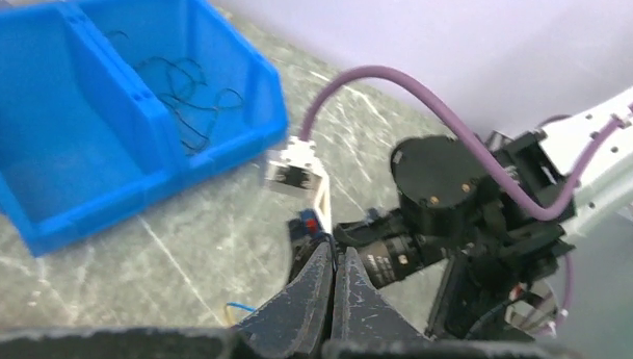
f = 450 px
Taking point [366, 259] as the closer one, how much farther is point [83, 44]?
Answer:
Approximately 17 cm.
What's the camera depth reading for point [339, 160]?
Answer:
64 cm.
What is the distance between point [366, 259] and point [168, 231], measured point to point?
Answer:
Best guess: 26 cm.
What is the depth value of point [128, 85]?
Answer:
The camera is 48 cm from point [128, 85].
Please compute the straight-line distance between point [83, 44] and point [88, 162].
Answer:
Looks like 13 cm.
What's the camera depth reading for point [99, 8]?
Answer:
Around 56 cm.
